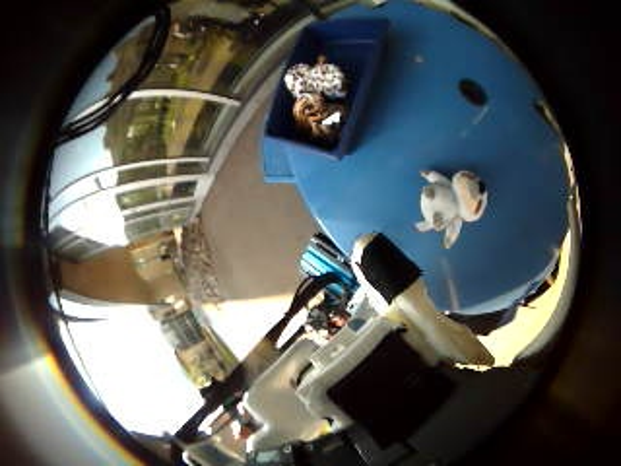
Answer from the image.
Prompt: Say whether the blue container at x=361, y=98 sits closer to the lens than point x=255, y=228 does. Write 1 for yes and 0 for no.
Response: 1

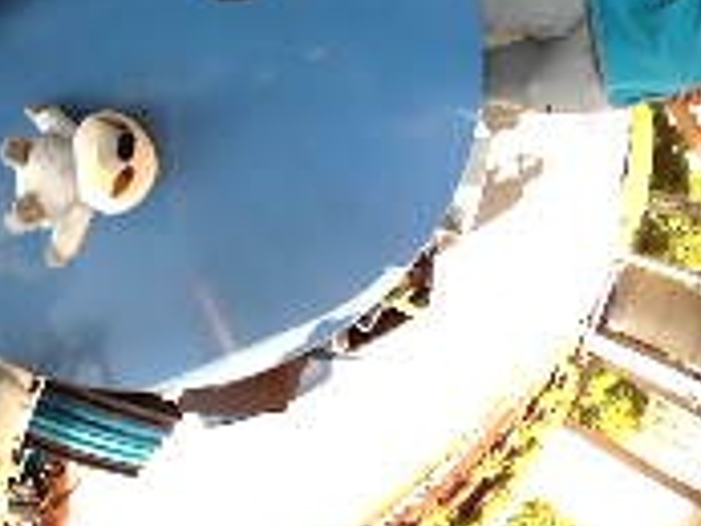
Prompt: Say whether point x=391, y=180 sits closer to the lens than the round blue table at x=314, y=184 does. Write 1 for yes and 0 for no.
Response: 0

